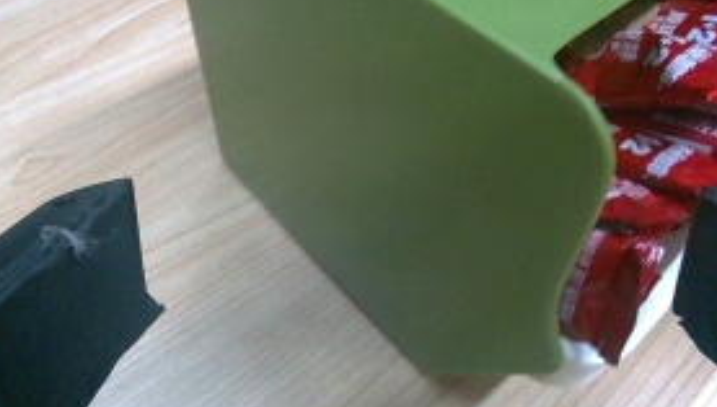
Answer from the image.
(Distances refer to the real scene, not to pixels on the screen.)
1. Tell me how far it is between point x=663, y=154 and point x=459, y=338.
The segment joining point x=663, y=154 and point x=459, y=338 has a length of 7.2 centimetres.
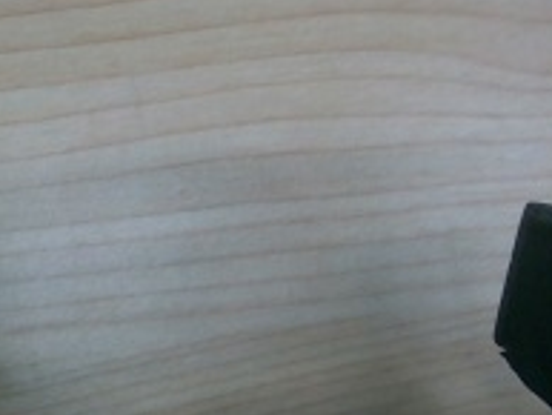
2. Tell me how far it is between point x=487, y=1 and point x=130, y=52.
The segment joining point x=487, y=1 and point x=130, y=52 has a length of 8.7 centimetres.
